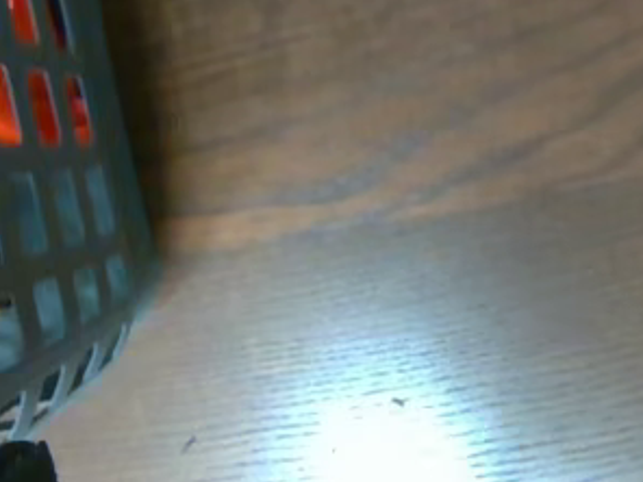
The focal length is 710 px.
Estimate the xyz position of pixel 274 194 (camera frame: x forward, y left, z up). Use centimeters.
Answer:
(32.5, 1.9, 2.1)

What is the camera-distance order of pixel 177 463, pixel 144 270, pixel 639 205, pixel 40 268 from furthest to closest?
pixel 177 463 > pixel 144 270 > pixel 639 205 > pixel 40 268

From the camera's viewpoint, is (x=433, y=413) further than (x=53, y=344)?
Yes

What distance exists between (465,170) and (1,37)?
17.5cm

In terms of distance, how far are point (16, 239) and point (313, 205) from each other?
0.404 ft

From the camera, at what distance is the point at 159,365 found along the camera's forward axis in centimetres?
35.8

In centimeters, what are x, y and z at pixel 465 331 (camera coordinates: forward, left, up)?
(30.8, -6.5, -4.0)

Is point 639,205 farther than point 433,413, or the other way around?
point 433,413

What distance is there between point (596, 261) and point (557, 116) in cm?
6.4

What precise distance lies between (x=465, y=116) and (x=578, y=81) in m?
0.049

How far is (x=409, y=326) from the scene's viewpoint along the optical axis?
0.316m

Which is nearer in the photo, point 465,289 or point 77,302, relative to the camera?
point 77,302

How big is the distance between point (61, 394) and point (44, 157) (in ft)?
0.271

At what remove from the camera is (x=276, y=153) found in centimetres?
32.1

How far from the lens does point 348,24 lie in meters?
0.302

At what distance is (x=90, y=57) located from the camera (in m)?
0.309

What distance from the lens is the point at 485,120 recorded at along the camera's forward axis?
0.290 metres

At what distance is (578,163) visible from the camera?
28.1 centimetres

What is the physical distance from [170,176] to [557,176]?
0.574 ft

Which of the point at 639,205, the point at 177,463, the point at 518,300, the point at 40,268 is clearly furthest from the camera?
the point at 177,463

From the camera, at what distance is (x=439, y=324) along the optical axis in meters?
0.311

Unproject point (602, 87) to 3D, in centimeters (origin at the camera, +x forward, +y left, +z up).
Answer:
(27.3, -11.5, 6.3)

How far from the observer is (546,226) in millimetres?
290
